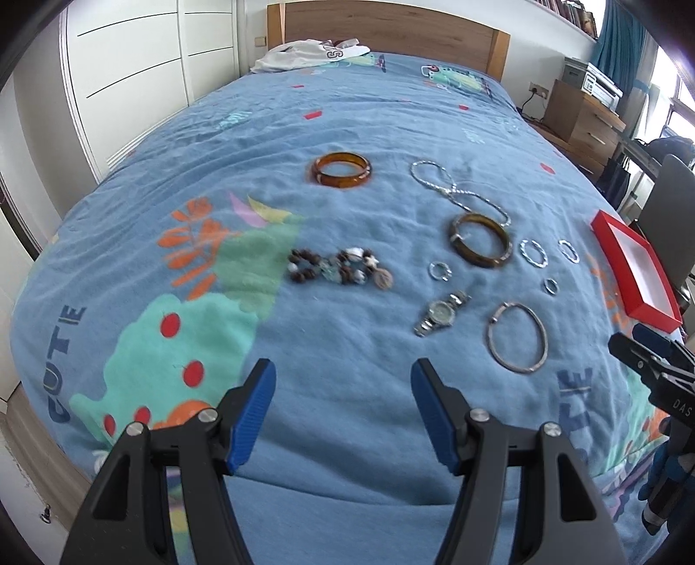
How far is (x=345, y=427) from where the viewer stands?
158 millimetres

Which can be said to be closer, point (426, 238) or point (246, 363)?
point (246, 363)

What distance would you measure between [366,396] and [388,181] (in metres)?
0.254

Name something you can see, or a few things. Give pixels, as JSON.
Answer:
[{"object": "open red box", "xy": [637, 272]}, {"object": "bead bracelet", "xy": [341, 267]}, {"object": "silver chain", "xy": [452, 189]}, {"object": "thin silver bangle", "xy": [517, 337]}, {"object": "dark brown bangle", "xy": [480, 239]}, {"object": "amber bangle", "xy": [342, 171]}]

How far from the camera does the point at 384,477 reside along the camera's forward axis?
140 mm

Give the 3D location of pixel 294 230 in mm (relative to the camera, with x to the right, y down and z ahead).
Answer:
(-49, -61, 254)

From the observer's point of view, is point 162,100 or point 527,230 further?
point 162,100

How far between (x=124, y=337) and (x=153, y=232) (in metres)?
0.138

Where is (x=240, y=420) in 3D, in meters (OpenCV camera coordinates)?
(-0.032, 0.040, 0.072)

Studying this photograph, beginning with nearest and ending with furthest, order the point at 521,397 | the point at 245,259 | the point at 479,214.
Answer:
the point at 521,397, the point at 245,259, the point at 479,214

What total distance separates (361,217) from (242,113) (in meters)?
0.468

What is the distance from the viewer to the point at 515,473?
0.453ft

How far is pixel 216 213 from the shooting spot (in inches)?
10.70

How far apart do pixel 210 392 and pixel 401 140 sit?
0.435m

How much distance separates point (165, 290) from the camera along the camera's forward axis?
21.7 centimetres

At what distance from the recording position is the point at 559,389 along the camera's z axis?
0.170 metres

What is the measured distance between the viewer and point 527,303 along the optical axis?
0.219 m

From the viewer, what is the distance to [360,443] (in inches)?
5.97
